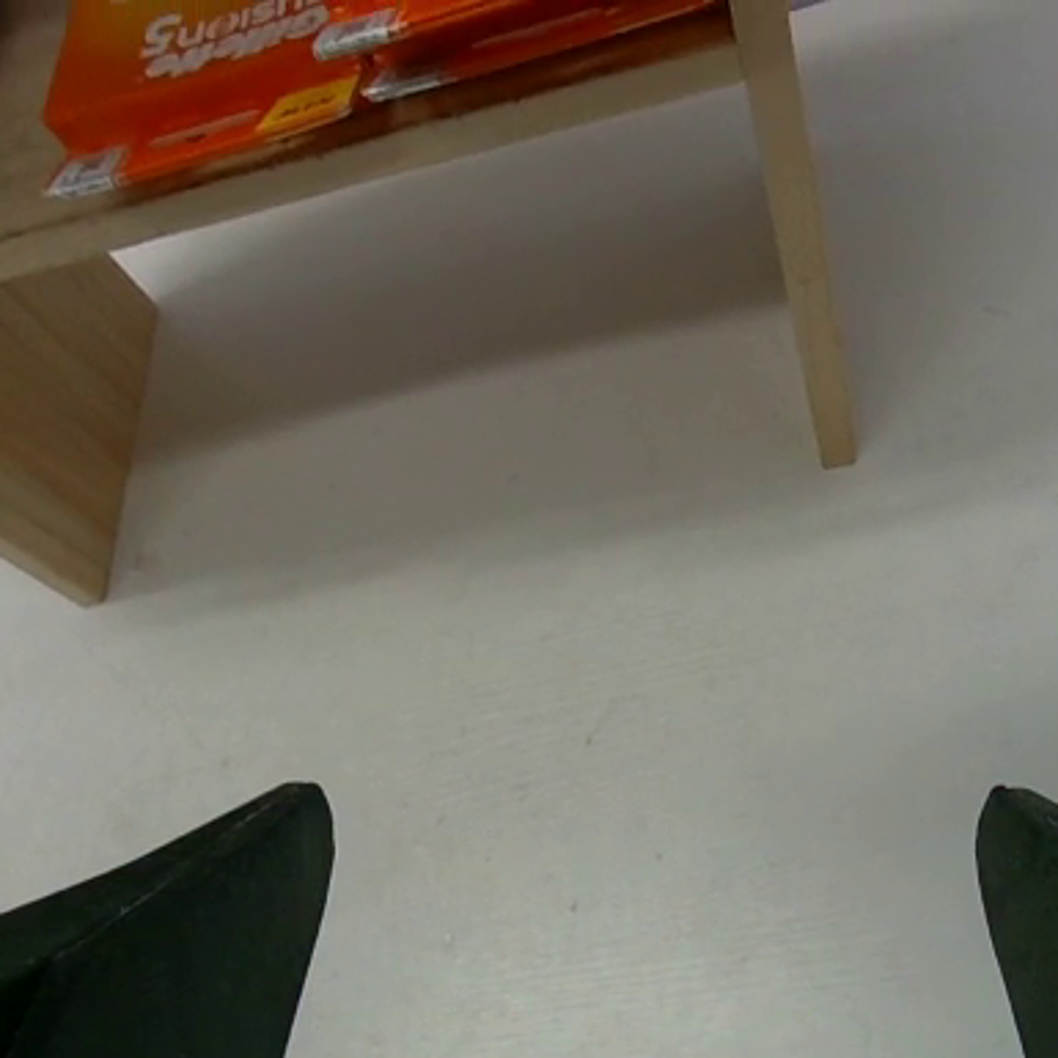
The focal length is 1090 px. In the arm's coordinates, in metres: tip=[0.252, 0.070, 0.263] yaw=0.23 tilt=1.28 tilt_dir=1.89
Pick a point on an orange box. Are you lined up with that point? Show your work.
Orange box: pixel (169, 83)
Where the gripper would land if lowered straight down: (846, 989)
Gap right in the picture ≈ -0.151 m
Gap up in the picture ≈ 0.228 m
Picture right, in the arm's axes = (cos(yaw), sin(yaw)) = (cos(0.23), sin(0.23)) = (0.974, 0.228)
Picture up, in the arm's axes = (-sin(yaw), cos(yaw)) = (-0.228, 0.974)
Move = gap right × picture right + gap up × picture up = -0.151 × (0.974, 0.228) + 0.228 × (-0.228, 0.974) = (-0.199, 0.188) m
Target = tip + move = (0.252, 0.070) + (-0.199, 0.188) = (0.053, 0.258) m
Length of the move = √((-0.199)² + 0.188²) = 0.274 m
Lined up (within 0.02 m)? 0.274 ≥ 0.02, so no
